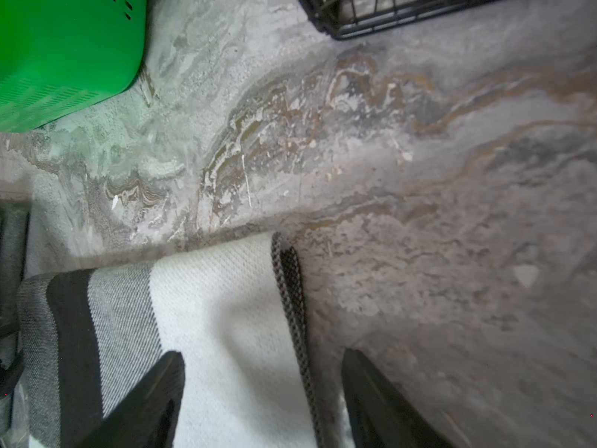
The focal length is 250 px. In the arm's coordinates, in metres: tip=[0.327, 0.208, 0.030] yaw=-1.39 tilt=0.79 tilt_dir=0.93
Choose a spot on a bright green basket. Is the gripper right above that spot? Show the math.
Bright green basket: pixel (22, 61)
Going straight down, the gripper lands at: (274, 360)
Offset right in the picture ≈ -0.136 m
Offset up in the picture ≈ 0.139 m
Picture right, in the arm's axes = (cos(yaw), sin(yaw)) = (cos(-1.39), sin(-1.39)) = (0.180, -0.984)
Picture up, in the arm's axes = (-sin(yaw), cos(yaw)) = (0.984, 0.180)
Move = offset right × picture right + offset up × picture up = -0.136 × (0.180, -0.984) + 0.139 × (0.984, 0.180) = (0.112, 0.159) m
Goal = tip + move = (0.327, 0.208) + (0.112, 0.159) = (0.439, 0.367) m
Length of the move = √(0.112² + 0.159²) = 0.194 m
Lined up (within 0.02 m)? 0.194 ≥ 0.02, so no
